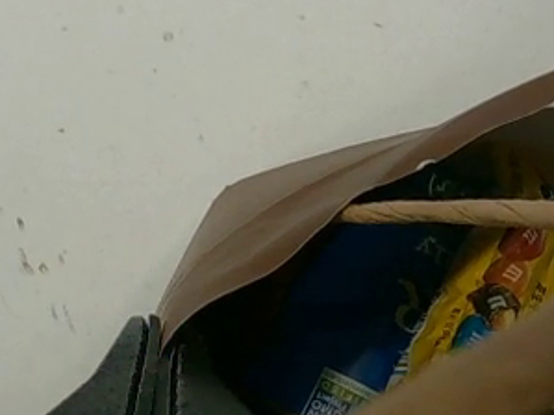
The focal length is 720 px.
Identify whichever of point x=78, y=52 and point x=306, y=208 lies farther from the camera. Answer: point x=78, y=52
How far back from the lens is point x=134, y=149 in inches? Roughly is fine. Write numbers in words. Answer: nineteen inches
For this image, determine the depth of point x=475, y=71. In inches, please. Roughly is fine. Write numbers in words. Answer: eighteen inches
